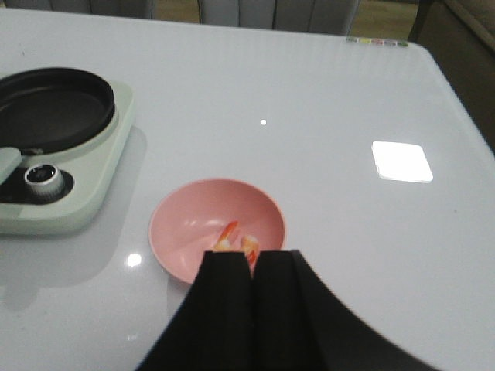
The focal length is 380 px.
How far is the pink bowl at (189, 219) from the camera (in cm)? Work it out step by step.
Actual size ≈ 13.2 cm
Edges: (151, 247), (273, 201)
Apparent size = √((273 - 151)² + (247 - 201)²) = 130 px
Distance = focal length · actual size / apparent size = 380 · 13.2 / 130 = 38.6 cm
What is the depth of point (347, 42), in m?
0.811
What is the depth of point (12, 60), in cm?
67.1
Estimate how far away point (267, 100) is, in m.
0.637
